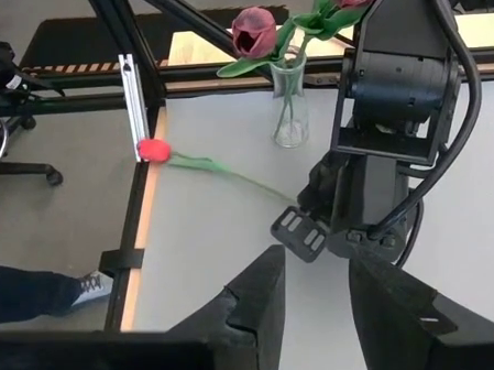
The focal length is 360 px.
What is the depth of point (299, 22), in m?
0.28
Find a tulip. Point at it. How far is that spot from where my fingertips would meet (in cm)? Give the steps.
Where the fingertips would meet: at (320, 256), depth ~ 10.9 cm
Tulip: at (253, 23), depth ~ 23.5 cm
Ahead = object depth - fingertip depth = 23.5 - 10.9 = 12.6 cm
Right of the fingertips ~ -3.2 cm
Down from the fingertips ~ -13.3 cm
Total distance = sqrt(ahead**2 + right**2 + down**2) = sqrt(12.6**2 + (-3.2)**2 + (-13.3)**2) = 18.6 cm
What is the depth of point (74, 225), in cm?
139.5
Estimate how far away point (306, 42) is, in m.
0.41
